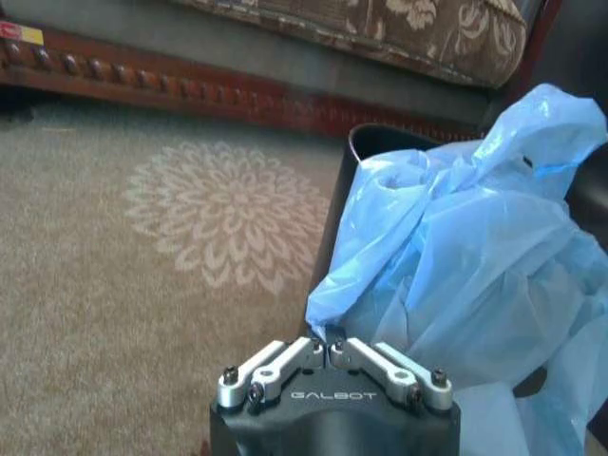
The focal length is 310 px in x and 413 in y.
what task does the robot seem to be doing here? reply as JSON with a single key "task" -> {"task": "handling a plastic bag at a bin"}
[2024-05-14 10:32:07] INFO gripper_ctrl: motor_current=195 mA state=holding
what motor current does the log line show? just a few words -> 195 mA
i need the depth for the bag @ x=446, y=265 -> 6.8 inches
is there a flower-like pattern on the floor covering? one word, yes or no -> Yes
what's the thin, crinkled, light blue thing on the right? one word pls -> bag
